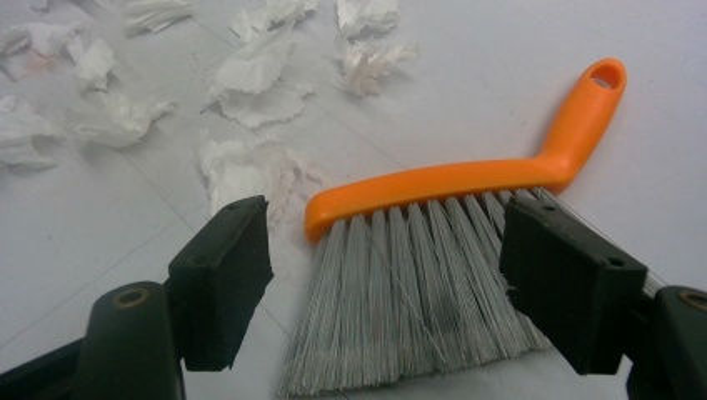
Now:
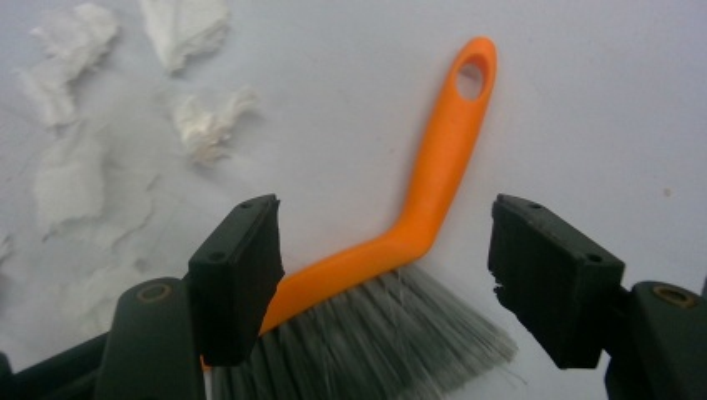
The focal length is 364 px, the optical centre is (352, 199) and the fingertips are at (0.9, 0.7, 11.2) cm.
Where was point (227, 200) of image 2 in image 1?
[369, 122]
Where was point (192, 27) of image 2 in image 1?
[374, 12]
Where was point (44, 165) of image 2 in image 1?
[233, 57]
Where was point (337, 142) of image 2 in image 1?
[475, 106]
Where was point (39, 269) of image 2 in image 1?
[187, 130]
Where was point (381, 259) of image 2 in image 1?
[525, 174]
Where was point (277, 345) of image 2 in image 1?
[385, 225]
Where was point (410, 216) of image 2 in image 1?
[552, 152]
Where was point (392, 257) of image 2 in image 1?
[536, 175]
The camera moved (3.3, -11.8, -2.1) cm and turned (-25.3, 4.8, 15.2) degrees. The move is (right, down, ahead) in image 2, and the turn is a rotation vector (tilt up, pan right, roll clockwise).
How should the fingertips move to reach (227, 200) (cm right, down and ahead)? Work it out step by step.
Match in image 1: (369, 122)
Lens distortion: small
Corrected for the turn = (369, 122) rotated by (25.3, -4.8, -15.2) degrees = (288, -74)
Shift in y = -74 - 200 = -274 px
Pixels from centre = -74 - 199 = -273 px
Depth = (focal length * move down - pixels from centre * move ahead) / shift = (364 * (-11.8) - (-273) * (-2.1)) / (-274) = (-4295.2 - 573.3) / (-274) = -4868.5 / (-274) = 17.8 cm
Right of the camera = (x - centre x) * depth / focal length = (227 - 352) * 17.8 / 364 = -6.1 cm
Down from the camera = (y - centre y) * depth / focal length = (200 - 199) * 17.8 / 364 = 0.0 cm
From the fingertips = (right, down, depth) - fingertips = (-6.1, 0.0, 17.8) - (0.9, 0.7, 11.2) = (-7.0, -0.7, 6.6) cm
Between the fingers? no
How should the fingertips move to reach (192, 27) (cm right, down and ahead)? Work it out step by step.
Match in image 1: (374, 12)
Lens distortion: small
Corrected for the turn = (374, 12) rotated by (25.3, -4.8, -15.2) degrees = (245, -269)
Shift in y = -269 - 27 = -296 px
Pixels from centre = -269 - 199 = -468 px
Depth = (focal length * move down - pixels from centre * move ahead) / shift = (364 * (-11.8) - (-468) * (-2.1)) / (-296) = (-4295.2 - 982.8) / (-296) = -5278 / (-296) = 17.8 cm
Right of the camera = (x - centre x) * depth / focal length = (192 - 352) * 17.8 / 364 = -7.8 cm
Down from the camera = (y - centre y) * depth / focal length = (27 - 199) * 17.8 / 364 = -8.4 cm
From the fingertips = (right, down, depth) - fingertips = (-7.8, -8.4, 17.8) - (0.9, 0.7, 11.2) = (-8.7, -9.1, 6.6) cm
Between the fingers? no
